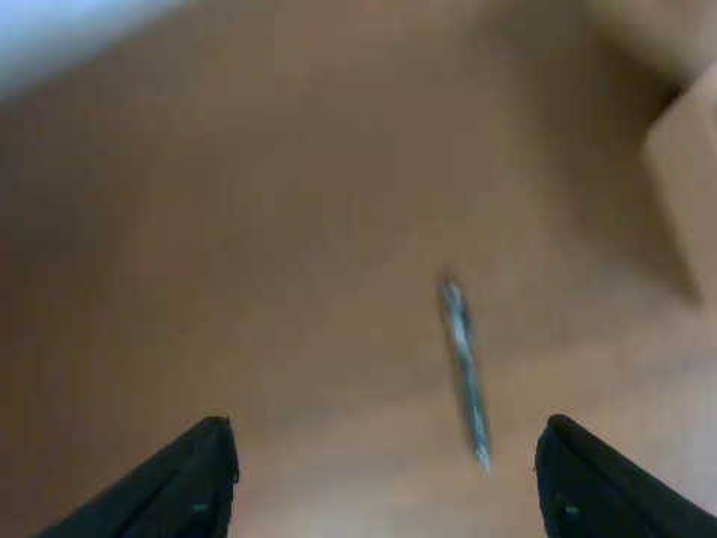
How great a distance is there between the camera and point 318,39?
39.3cm

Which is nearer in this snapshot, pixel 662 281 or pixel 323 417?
pixel 662 281

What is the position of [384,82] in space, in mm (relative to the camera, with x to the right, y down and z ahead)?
(21, -145, 377)

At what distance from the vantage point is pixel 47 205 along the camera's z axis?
0.449 metres

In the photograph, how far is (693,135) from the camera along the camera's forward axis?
0.902 ft

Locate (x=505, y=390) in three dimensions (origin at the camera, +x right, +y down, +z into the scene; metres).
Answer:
(0.107, 0.088, 0.343)

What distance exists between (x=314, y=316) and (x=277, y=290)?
0.037 m

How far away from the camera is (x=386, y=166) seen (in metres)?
0.373

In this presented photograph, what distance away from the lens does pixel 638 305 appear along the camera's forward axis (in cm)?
32.3

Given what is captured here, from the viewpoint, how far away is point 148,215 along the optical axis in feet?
1.388

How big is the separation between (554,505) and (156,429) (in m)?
0.394

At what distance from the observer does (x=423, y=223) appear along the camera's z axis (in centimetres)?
36.4

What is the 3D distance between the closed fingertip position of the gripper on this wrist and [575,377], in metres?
0.281

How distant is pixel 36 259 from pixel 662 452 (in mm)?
527

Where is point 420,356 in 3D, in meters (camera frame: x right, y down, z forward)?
(0.047, 0.065, 0.359)

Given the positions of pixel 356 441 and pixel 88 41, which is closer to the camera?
pixel 356 441

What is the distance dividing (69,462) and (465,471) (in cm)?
33.5

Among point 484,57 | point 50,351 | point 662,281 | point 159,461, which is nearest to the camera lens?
point 159,461

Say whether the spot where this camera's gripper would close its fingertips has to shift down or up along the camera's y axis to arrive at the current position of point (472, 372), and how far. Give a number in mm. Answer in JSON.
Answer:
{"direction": "down", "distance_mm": 42}

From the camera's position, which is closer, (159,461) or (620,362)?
(159,461)

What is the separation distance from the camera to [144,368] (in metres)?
0.417

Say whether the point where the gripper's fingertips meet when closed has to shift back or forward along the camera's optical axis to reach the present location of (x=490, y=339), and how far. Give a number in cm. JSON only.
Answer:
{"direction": "forward", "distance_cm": 25.2}

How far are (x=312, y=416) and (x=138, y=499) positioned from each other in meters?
0.323

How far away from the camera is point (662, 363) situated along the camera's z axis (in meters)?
0.317

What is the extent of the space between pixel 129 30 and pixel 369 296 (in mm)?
317

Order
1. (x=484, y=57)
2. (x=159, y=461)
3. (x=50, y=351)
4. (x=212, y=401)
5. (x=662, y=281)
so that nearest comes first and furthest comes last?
(x=159, y=461) < (x=662, y=281) < (x=484, y=57) < (x=212, y=401) < (x=50, y=351)

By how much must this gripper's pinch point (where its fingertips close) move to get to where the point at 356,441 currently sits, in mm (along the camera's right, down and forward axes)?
(-8, 97, 273)
